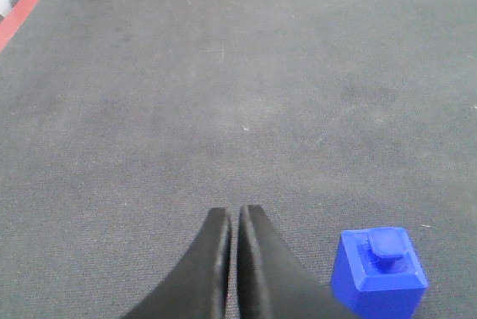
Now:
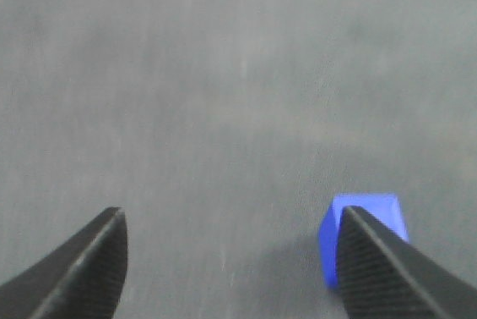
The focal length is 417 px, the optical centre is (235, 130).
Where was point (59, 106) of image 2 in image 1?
[68, 171]
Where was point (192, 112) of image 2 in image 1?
[198, 169]
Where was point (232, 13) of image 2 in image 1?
[233, 83]
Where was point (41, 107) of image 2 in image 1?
[51, 173]
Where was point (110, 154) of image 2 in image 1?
[116, 212]
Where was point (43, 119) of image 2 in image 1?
[52, 183]
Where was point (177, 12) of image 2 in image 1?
[182, 85]
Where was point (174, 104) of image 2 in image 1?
[179, 163]
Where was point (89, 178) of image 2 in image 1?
[95, 236]
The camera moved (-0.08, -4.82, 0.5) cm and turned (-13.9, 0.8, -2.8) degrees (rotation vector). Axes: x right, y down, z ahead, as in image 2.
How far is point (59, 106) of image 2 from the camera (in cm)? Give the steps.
Match in image 1: (68, 171)
Lens distortion: small
Without the rotation = (68, 171) rotated by (13.9, -0.8, 2.8) degrees = (60, 61)
Disparity in y = 61 - 106 = -45 px
Pixels from centre = 61 - 130 = -69 px
Depth = (focal length * move down - pixels from centre * move ahead) / disparity = (417 * (-4.82) - (-69) * 0.5) / (-45) = (-2009.94 - (-34.5)) / (-45) = -1975.44 / (-45) = 43.9 cm
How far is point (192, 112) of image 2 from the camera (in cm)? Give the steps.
Match in image 1: (198, 169)
Lens distortion: small
Without the rotation = (198, 169) rotated by (13.9, -0.8, 2.8) degrees = (192, 65)
Disparity in y = 65 - 112 = -47 px
Pixels from centre = 65 - 130 = -65 px
Depth = (focal length * move down - pixels from centre * move ahead) / disparity = (417 * (-4.82) - (-65) * 0.5) / (-47) = (-2009.94 - (-32.5)) / (-47) = -1977.44 / (-47) = 42.1 cm
